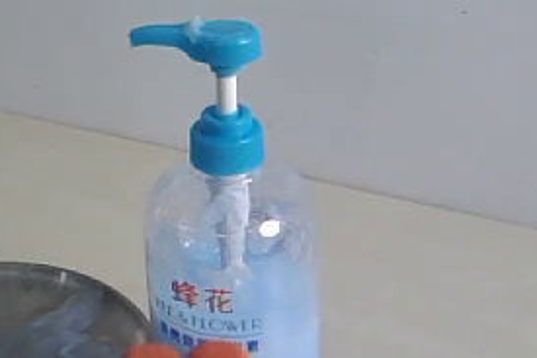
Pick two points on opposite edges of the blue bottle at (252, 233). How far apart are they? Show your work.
Physical span ~ 8.0 cm
Opposite edges: (147, 241), (312, 230)
Span in pixels = sqrt((312 - 147)**2 + (241 - 230)**2) = 165 px
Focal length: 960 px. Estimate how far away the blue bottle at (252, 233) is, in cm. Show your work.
Depth = focal length * physical span / span in pixels = 960 * 8.0 / 165 = 46.5 cm
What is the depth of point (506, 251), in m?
0.71
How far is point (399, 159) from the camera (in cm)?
76.8
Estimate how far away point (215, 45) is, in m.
0.42
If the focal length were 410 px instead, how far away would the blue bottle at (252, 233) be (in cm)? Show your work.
Depth = focal length * physical span / span in pixels = 410 * 8.0 / 165 = 19.9 cm
